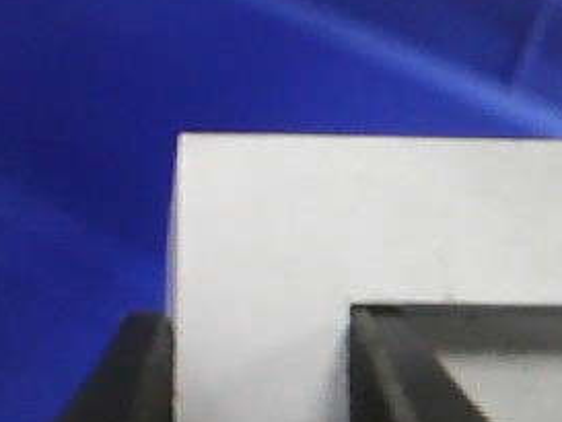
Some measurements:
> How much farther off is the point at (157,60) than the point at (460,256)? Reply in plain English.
The point at (157,60) is farther from the camera than the point at (460,256) by 13.9 inches.
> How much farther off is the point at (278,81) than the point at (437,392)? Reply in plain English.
The point at (278,81) is farther from the camera than the point at (437,392) by 14.2 inches.
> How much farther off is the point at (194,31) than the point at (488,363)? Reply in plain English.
The point at (194,31) is farther from the camera than the point at (488,363) by 13.1 inches.
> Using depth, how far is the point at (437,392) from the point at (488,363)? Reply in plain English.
Between the point at (437,392) and the point at (488,363), the distance is 1.6 inches.
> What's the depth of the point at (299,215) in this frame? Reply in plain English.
Looking through the camera, the point at (299,215) is about 5.2 inches away.
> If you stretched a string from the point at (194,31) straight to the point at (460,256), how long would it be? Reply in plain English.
Between the point at (194,31) and the point at (460,256), the distance is 13.9 inches.
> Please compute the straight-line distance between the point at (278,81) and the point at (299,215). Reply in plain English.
The segment joining the point at (278,81) and the point at (299,215) has a length of 13.1 inches.
